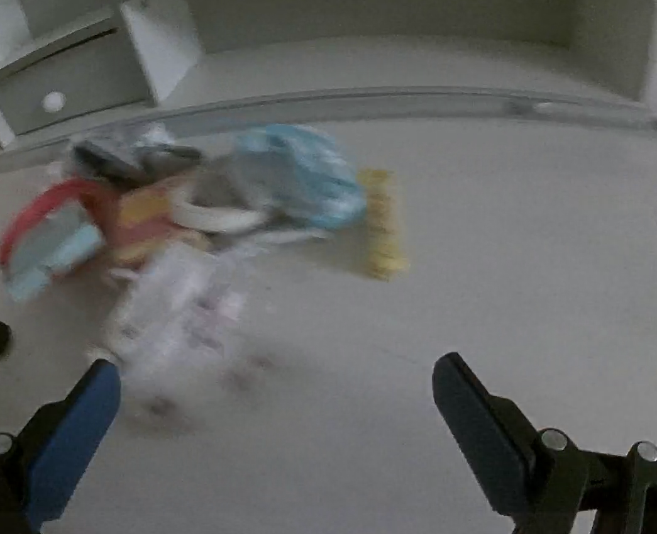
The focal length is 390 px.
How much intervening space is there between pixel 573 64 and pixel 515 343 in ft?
1.235

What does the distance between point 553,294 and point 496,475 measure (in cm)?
11.5

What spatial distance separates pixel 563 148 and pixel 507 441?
23.7cm

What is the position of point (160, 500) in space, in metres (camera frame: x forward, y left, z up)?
(0.116, 0.060, -0.089)

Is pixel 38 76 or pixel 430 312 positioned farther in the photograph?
pixel 38 76

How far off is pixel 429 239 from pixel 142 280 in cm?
13.5

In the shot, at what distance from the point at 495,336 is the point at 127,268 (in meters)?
0.164

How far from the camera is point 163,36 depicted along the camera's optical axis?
32.1cm

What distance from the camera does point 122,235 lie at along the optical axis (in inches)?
6.55

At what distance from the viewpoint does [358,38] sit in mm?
391

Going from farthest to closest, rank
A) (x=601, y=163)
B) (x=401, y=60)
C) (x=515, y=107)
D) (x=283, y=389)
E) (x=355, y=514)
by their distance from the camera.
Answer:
1. (x=401, y=60)
2. (x=515, y=107)
3. (x=601, y=163)
4. (x=283, y=389)
5. (x=355, y=514)

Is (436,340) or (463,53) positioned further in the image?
(463,53)

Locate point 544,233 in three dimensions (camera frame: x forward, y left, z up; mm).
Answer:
(183, -116, 17)

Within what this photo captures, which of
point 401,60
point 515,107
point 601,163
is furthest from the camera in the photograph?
point 401,60

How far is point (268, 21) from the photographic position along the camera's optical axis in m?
0.387

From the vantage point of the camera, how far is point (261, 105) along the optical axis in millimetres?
299

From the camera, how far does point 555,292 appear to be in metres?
0.161

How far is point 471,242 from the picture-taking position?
18.5 cm

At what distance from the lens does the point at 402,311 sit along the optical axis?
0.164 meters

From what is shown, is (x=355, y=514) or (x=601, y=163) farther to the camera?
(x=601, y=163)

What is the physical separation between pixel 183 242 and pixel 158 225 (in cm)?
1.8

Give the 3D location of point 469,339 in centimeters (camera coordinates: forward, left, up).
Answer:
(15.2, -5.9, -3.0)

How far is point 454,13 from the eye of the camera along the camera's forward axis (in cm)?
36.5
